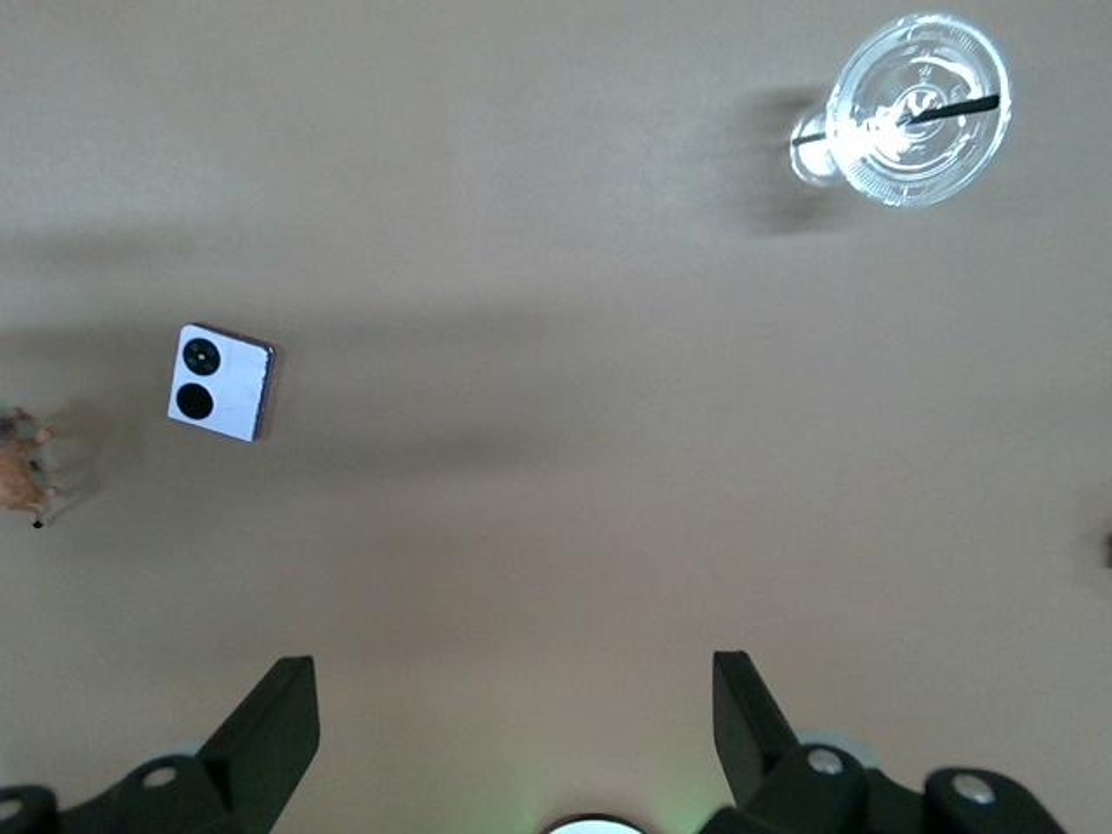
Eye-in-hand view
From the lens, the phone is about 55.0cm away.
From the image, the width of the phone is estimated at 7.9cm.
